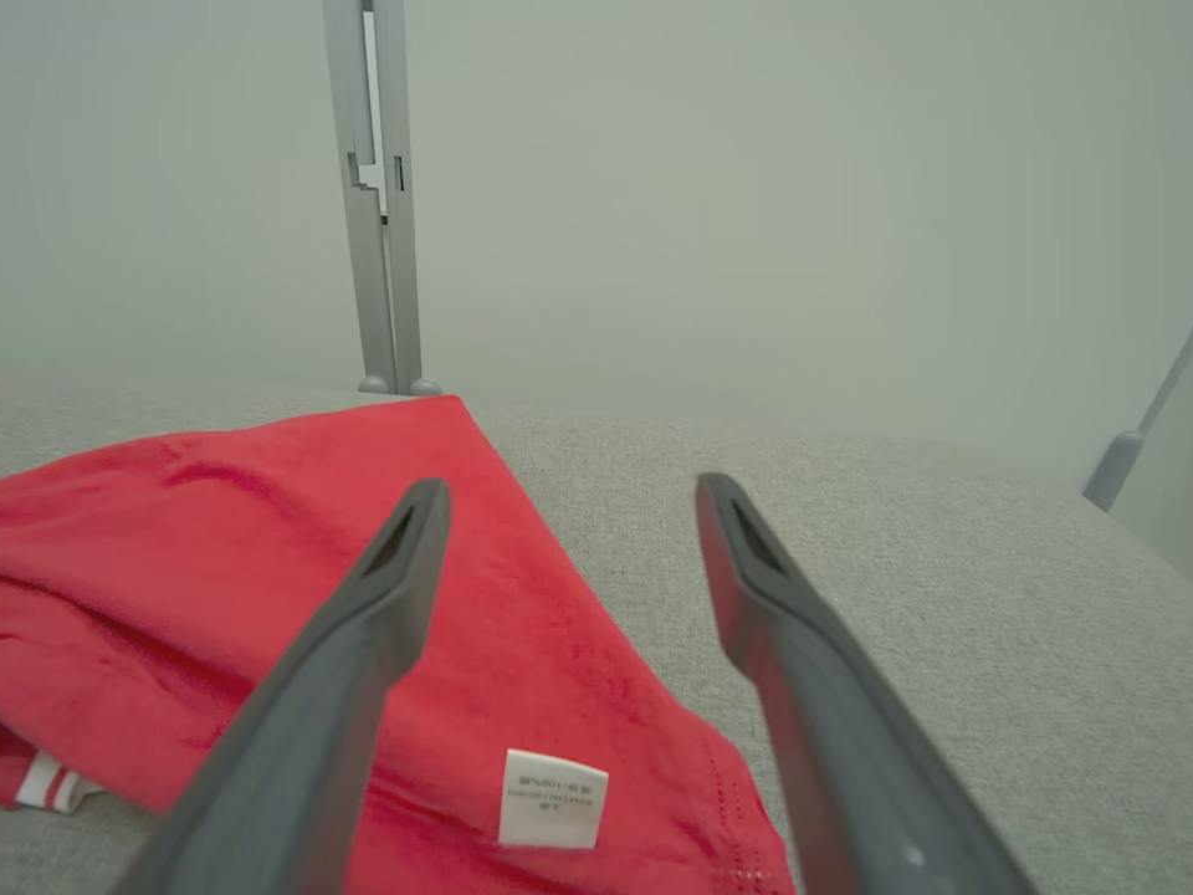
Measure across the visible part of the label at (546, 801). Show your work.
True span ≈ 2.6 cm
Endpoints: (503, 797), (603, 807)
Span in pixels = √((603 - 503)² + (807 - 797)²) = 100 px
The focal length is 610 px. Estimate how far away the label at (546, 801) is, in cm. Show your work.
Distance from the camera = focal length · true span / span in pixels = 610 · 2.6 / 100 = 15.9 cm
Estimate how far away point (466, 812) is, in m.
0.166
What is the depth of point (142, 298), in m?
0.754
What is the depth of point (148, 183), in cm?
68.7
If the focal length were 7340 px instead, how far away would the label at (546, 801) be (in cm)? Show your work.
Distance from the camera = focal length · true span / span in pixels = 7340 · 2.6 / 100 = 190.8 cm
